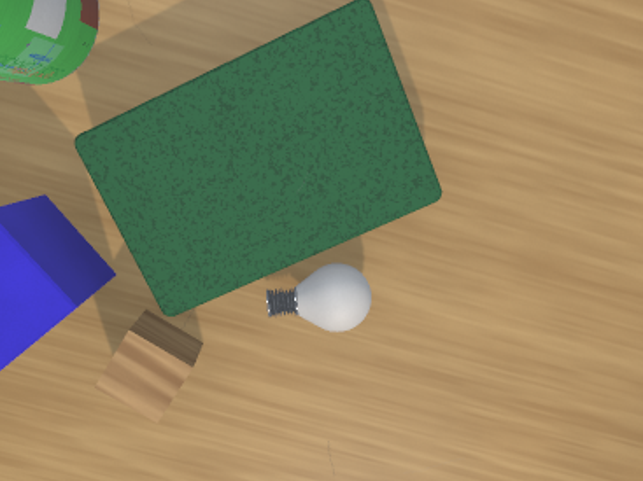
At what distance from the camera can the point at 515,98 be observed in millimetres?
250

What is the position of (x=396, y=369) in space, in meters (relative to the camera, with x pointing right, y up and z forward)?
(0.033, -0.057, 0.267)

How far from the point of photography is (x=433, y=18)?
0.243 meters

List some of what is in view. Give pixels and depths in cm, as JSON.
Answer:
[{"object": "bulb", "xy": [326, 298], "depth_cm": 23.3}, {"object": "cube", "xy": [149, 366], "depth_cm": 23.2}, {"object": "sponge", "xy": [263, 160], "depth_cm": 22.2}, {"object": "block", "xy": [2, 285], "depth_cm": 20.2}]

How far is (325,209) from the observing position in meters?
0.226

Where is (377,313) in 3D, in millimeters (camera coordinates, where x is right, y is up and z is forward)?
(23, -32, 263)

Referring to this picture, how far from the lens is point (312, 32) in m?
0.216

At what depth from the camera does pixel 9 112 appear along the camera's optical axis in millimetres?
242

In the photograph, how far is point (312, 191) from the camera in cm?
22.5

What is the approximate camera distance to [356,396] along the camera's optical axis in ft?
0.882

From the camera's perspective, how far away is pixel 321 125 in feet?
0.726
